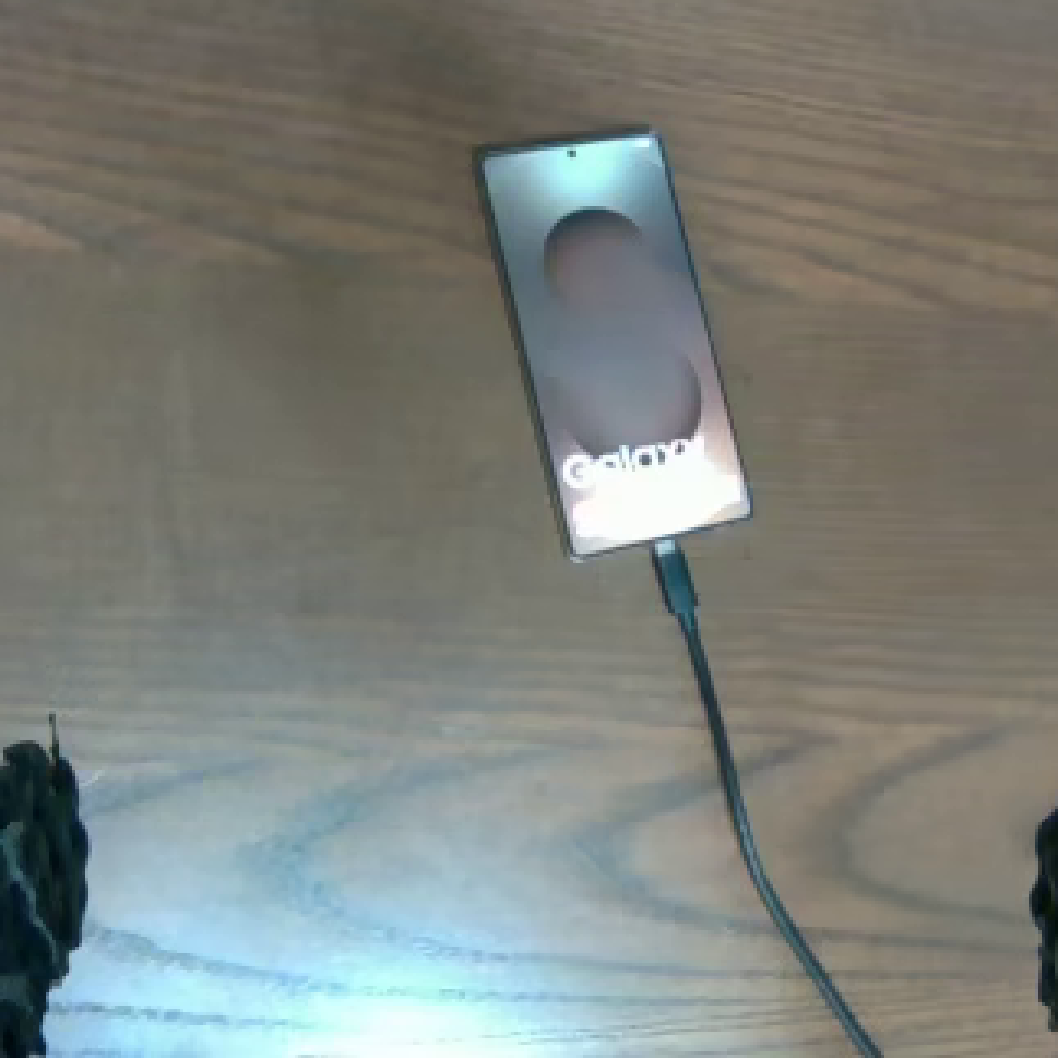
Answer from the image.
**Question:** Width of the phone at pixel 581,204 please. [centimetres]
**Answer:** 7.6 cm

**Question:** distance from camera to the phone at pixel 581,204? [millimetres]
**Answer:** 423 mm

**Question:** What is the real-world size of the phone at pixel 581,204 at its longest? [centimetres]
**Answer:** 16.2 cm

